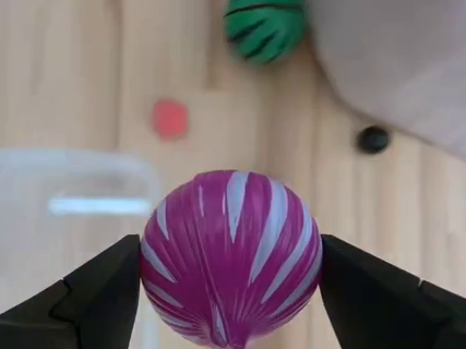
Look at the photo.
**open gripper how much for the magenta striped ball at <230, 267>? Reply in plain English.**
In reality, the magenta striped ball at <230, 267> is 48 millimetres wide.

**Which is farther out, the small dark ball at <373, 136> or the magenta striped ball at <230, 267>? Reply in plain English.**
As for the small dark ball at <373, 136> and the magenta striped ball at <230, 267>, the farther away is the small dark ball.

